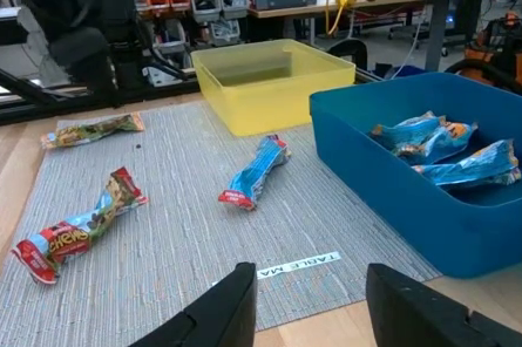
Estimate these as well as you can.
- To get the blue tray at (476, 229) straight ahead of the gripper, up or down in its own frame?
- For pointing at the blue tray at (476, 229), the required vertical shift in the end effector's frame is down.
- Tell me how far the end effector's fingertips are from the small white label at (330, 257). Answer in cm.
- Around 18.9 centimetres to the small white label at (330, 257).
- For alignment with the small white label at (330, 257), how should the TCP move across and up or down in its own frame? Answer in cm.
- To center the small white label at (330, 257) on the tool axis, the gripper moves 3.1 centimetres to the right and 7.9 centimetres down.
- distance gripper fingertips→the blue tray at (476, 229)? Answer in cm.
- My estimate: 17.0 centimetres.
